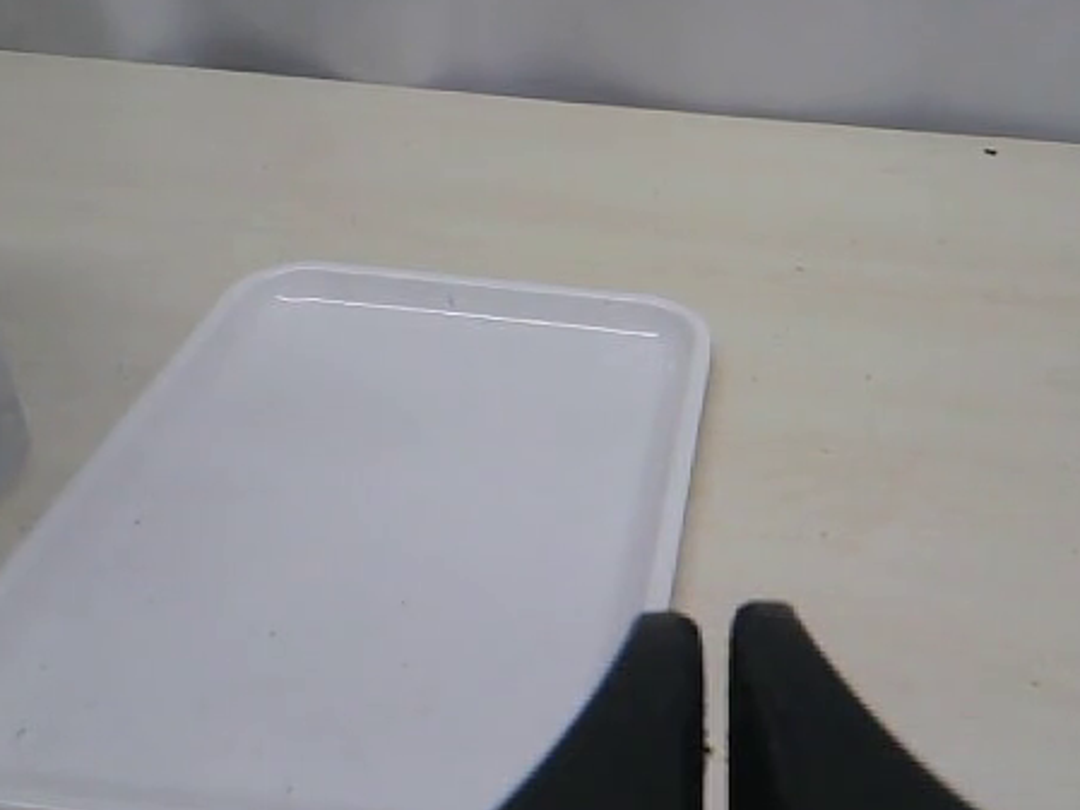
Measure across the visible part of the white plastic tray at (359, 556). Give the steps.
Physical size: about 20.7 cm
Edge pixels: (43, 521), (666, 600)
Size in the image = sqrt((666 - 43)^2 + (600 - 521)^2) = 628 px
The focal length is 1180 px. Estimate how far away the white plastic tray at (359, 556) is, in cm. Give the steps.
Depth = focal length * physical size / size in the image = 1180 * 20.7 / 628 = 38.9 cm
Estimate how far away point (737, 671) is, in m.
0.101
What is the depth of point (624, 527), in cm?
41.2
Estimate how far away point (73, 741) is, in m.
0.333
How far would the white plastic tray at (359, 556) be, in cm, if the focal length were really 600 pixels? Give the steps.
Depth = focal length * physical size / size in the image = 600 * 20.7 / 628 = 19.8 cm
